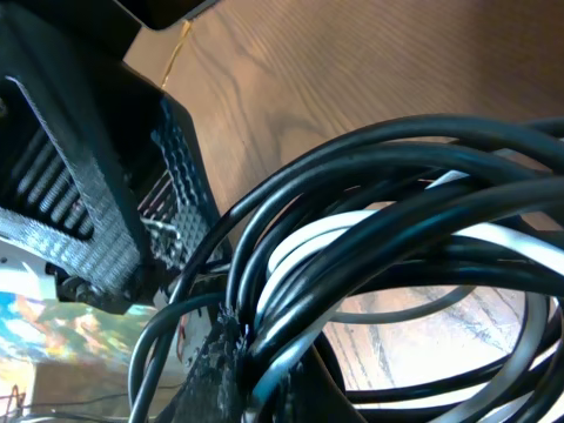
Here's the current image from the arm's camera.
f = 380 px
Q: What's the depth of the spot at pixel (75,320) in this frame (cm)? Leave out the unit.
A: 130.6
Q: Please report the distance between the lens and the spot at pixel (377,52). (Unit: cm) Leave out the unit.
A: 32.0
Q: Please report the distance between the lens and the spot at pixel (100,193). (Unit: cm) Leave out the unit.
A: 9.0
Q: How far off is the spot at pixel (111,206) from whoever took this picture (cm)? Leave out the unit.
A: 9.0
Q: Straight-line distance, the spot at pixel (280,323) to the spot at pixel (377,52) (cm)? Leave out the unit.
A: 30.6
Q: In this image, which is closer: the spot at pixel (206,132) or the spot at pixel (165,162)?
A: spot at pixel (165,162)
